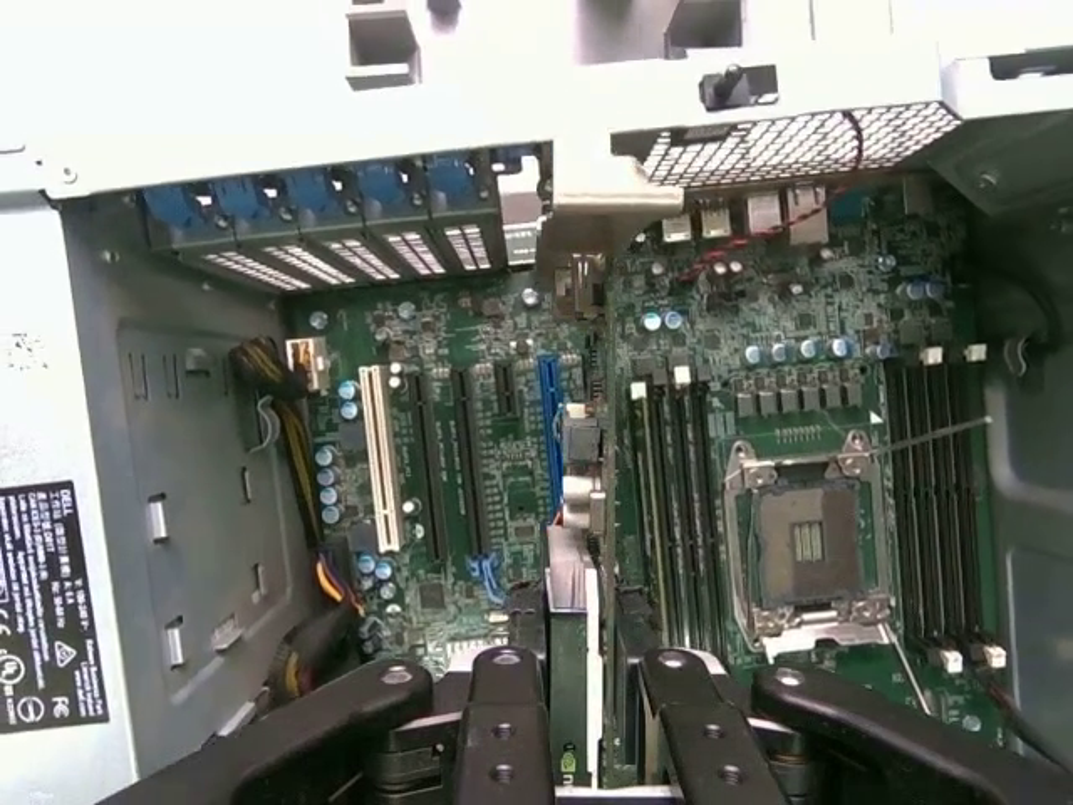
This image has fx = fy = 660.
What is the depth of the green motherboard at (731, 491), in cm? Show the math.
Physical span ≈ 31.1 cm
Edge pixels: (343, 541), (983, 459)
Span in the image = √((983 - 343)² + (541 - 459)²) = 645 px
Distance = focal length · physical span / span in the image = 660 · 31.1 / 645 = 31.8 cm
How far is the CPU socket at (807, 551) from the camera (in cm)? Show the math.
Physical span ≈ 8.7 cm
Edge pixels: (798, 457), (817, 641)
Span in the image = √((817 - 798)² + (641 - 457)²) = 185 px
Distance = focal length · physical span / span in the image = 660 · 8.7 / 185 = 31.0 cm
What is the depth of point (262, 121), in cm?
16.0
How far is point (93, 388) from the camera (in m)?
0.173
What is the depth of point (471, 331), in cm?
31.3
